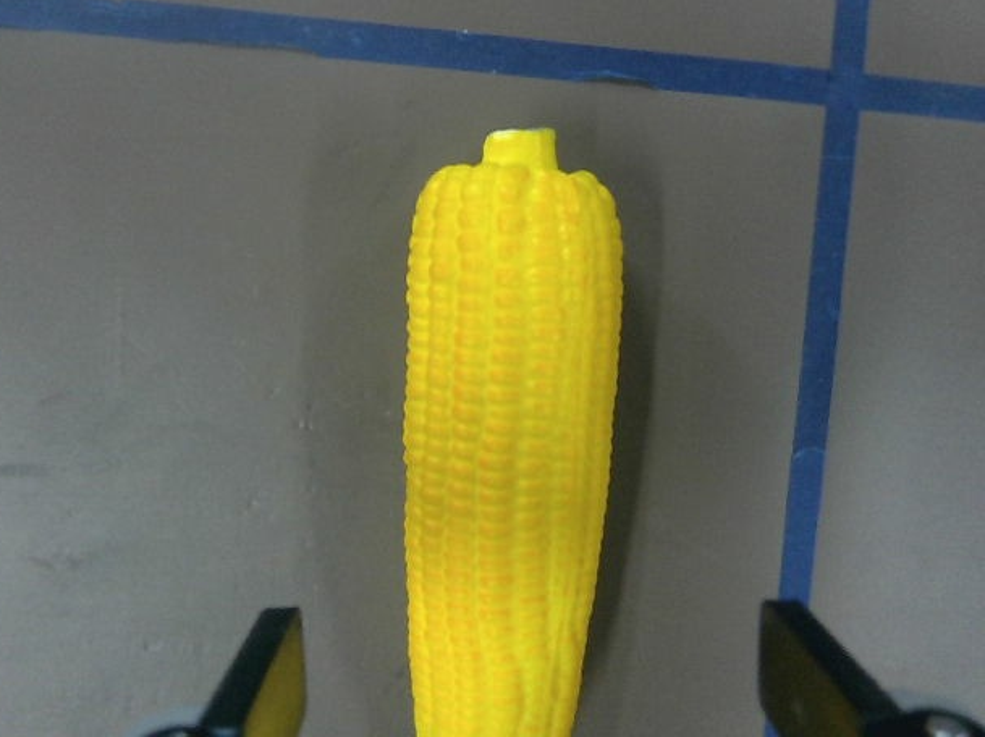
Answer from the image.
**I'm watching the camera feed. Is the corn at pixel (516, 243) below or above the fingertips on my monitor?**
above

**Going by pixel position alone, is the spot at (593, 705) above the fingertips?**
no

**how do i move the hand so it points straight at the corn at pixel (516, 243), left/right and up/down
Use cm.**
0.2 centimeters left and 8.0 centimeters up

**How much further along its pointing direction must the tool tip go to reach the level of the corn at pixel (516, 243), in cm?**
about 0.8 centimeters

